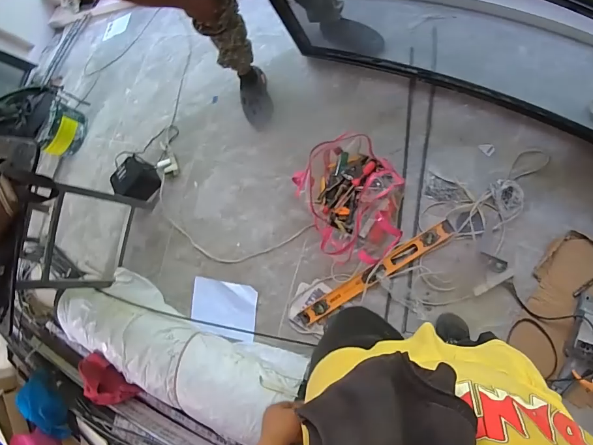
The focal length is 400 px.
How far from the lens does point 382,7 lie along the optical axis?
1389 mm

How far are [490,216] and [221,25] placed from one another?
106.0cm

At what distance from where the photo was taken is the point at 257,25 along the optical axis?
1704mm

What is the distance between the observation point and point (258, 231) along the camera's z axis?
1462mm

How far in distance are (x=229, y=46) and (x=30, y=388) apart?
1745 millimetres

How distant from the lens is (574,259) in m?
1.032

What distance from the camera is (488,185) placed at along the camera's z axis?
1.160 metres

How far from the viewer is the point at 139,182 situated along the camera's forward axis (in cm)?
161.3

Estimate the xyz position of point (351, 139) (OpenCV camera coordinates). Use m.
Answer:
(0.170, -0.273, 1.292)

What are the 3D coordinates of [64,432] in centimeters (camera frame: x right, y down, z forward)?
(-117.2, 90.4, 149.3)

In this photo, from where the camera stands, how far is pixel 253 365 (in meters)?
1.182

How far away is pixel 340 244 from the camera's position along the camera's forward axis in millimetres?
1267

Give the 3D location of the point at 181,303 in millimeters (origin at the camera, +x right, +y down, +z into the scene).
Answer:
(-471, 307, 1559)

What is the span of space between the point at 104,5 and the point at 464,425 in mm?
2704

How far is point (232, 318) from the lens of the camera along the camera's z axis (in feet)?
4.646
